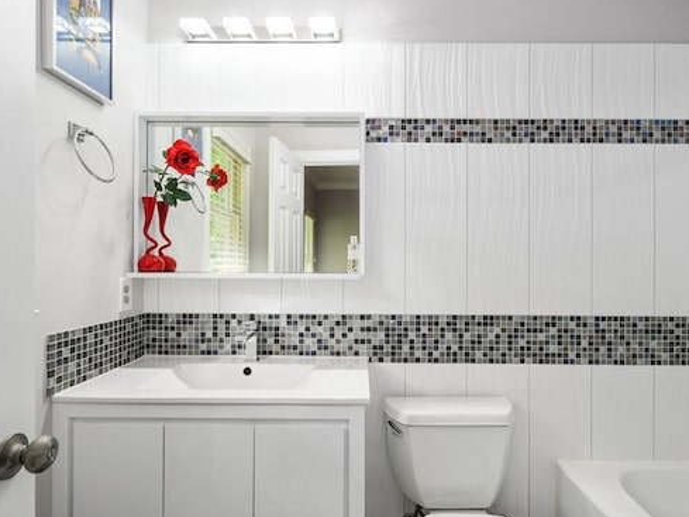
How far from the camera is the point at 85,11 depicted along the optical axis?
5.89ft

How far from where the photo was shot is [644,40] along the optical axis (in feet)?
7.10

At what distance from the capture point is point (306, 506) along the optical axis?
157 cm

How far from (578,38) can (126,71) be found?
1.83m

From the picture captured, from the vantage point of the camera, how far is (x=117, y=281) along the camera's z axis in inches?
81.1

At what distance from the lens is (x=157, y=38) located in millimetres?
2291

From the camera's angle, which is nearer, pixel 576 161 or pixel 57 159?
pixel 57 159

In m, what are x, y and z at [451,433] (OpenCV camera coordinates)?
(0.39, 0.63, 1.88)

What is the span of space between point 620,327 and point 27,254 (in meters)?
2.06

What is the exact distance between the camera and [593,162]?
6.95ft

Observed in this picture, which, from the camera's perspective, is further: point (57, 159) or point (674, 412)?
point (674, 412)

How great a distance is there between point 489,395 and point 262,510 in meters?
1.02

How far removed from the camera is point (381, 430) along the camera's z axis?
7.05 ft

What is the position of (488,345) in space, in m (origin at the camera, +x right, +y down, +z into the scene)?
(0.59, 0.36, 2.14)

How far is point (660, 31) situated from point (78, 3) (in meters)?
2.19

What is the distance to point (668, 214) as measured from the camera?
82.5 inches

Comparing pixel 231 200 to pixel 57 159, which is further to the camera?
pixel 231 200

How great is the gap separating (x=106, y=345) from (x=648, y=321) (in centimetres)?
209

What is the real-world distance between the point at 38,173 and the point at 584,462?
2.18m

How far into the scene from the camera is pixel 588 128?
2125mm

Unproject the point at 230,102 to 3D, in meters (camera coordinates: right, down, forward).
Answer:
(-0.47, -0.64, 2.25)
